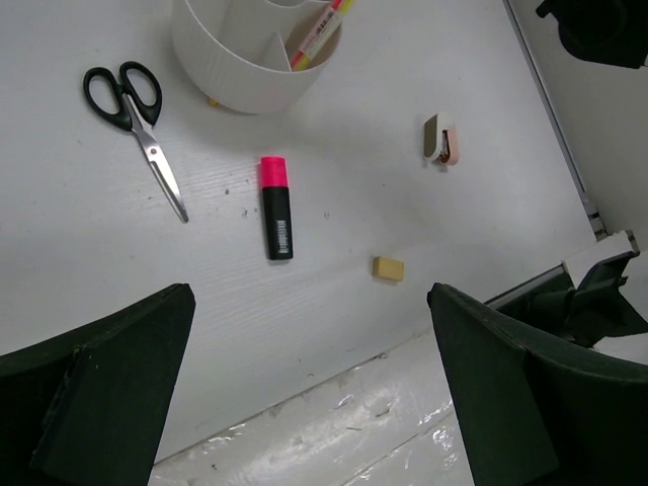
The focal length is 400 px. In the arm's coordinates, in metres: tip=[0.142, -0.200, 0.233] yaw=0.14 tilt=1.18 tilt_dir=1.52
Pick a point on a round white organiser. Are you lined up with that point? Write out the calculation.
Round white organiser: at (253, 34)
Where the gripper would land, going straight down: (213, 326)
Error right in the picture ≈ 0.005 m
Error up in the picture ≈ 0.246 m
Picture right, in the arm's axes = (cos(yaw), sin(yaw)) = (cos(0.14), sin(0.14)) = (0.990, 0.140)
Picture up, in the arm's axes = (-sin(yaw), cos(yaw)) = (-0.140, 0.990)
Move = error right × picture right + error up × picture up = 0.005 × (0.990, 0.140) + 0.246 × (-0.140, 0.990) = (-0.029, 0.244) m
Target = tip + move = (0.142, -0.200) + (-0.029, 0.244) = (0.113, 0.044) m
Length of the move = √((-0.029)² + 0.244²) = 0.246 m
Lined up (within 0.02 m)? 0.246 ≥ 0.02, so no
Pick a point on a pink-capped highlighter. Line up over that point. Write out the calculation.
Pink-capped highlighter: at (273, 171)
Where the gripper would land, going straight down: (213, 326)
Error right in the picture ≈ 0.047 m
Error up in the picture ≈ 0.153 m
Picture right, in the arm's axes = (cos(yaw), sin(yaw)) = (cos(0.14), sin(0.14)) = (0.990, 0.140)
Picture up, in the arm's axes = (-sin(yaw), cos(yaw)) = (-0.140, 0.990)
Move = error right × picture right + error up × picture up = 0.047 × (0.990, 0.140) + 0.153 × (-0.140, 0.990) = (0.025, 0.158) m
Target = tip + move = (0.142, -0.200) + (0.025, 0.158) = (0.167, -0.042) m
Length of the move = √(0.025² + 0.158²) = 0.160 m
Lined up to begin with (within 0.02 m)? 0.160 ≥ 0.02, so no
